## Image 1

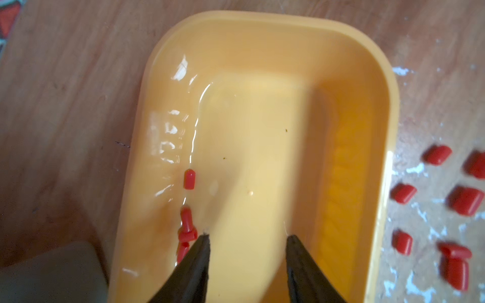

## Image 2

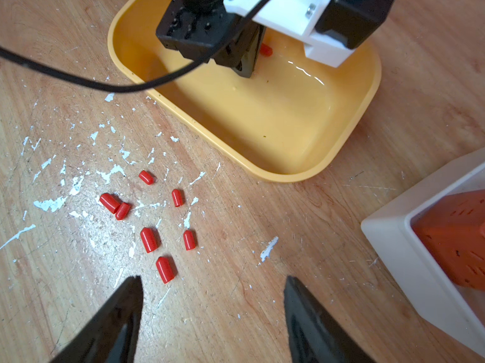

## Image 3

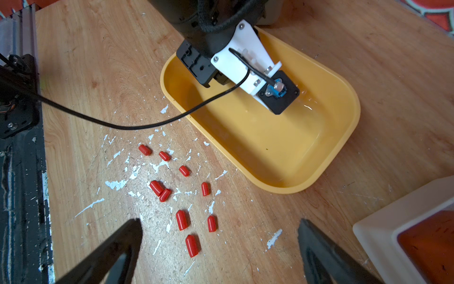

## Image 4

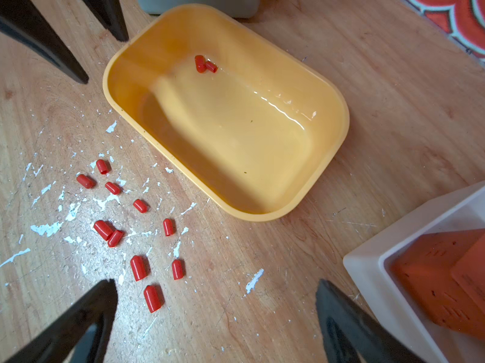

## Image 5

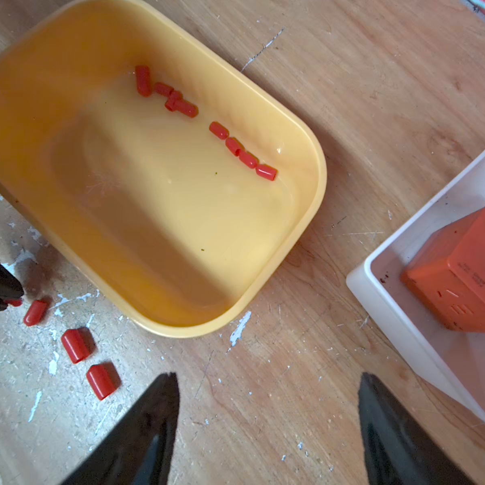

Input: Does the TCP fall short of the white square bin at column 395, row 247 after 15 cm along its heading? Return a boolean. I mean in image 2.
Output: False
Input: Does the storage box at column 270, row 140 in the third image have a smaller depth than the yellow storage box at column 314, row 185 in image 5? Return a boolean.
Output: False
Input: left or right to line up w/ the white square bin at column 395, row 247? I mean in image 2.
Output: Right.
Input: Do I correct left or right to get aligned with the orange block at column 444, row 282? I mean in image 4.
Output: Right.
